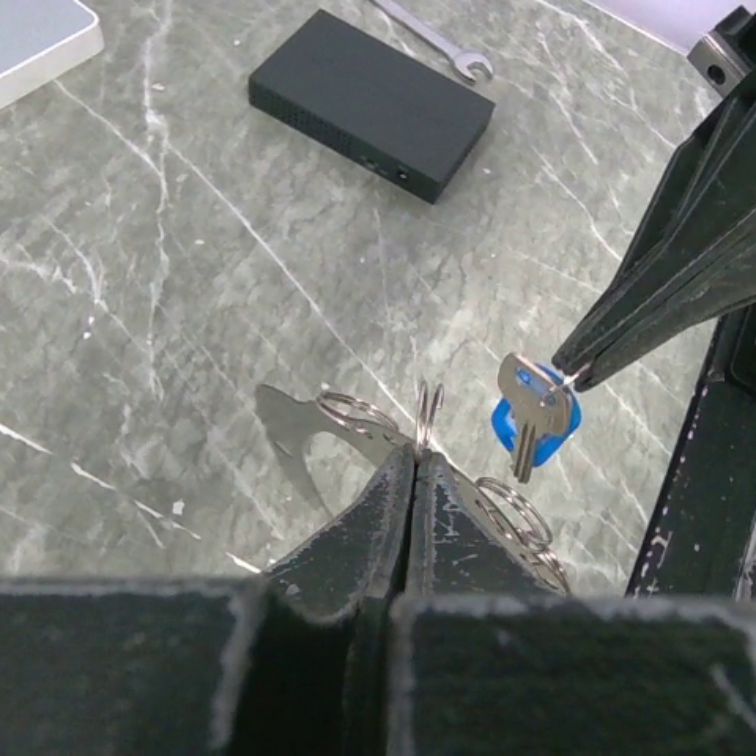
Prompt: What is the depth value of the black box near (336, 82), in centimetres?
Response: 50.0

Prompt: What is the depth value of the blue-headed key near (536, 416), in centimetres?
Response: 18.3

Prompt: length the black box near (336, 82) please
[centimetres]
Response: 16.0

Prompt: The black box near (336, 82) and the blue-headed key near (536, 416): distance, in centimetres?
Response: 40.6

